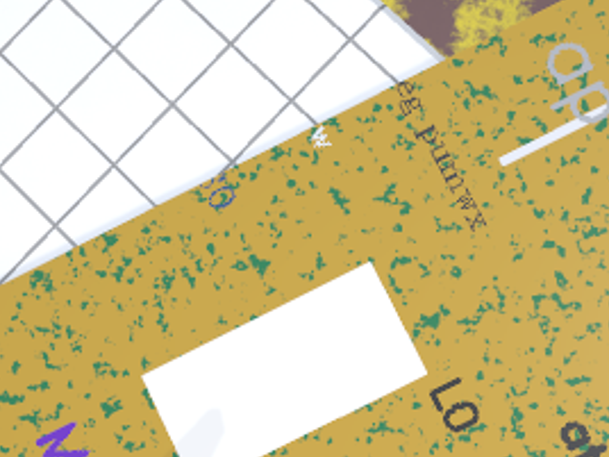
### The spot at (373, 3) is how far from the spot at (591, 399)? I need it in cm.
Approx. 10.1 cm

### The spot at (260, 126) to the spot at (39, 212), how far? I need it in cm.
Approx. 5.6 cm

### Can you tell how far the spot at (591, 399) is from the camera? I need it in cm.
Approx. 25.2 cm

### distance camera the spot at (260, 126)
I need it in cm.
Approx. 26.1 cm

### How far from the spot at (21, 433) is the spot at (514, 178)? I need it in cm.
Approx. 12.6 cm

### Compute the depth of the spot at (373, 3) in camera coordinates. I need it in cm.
Approx. 26.2 cm

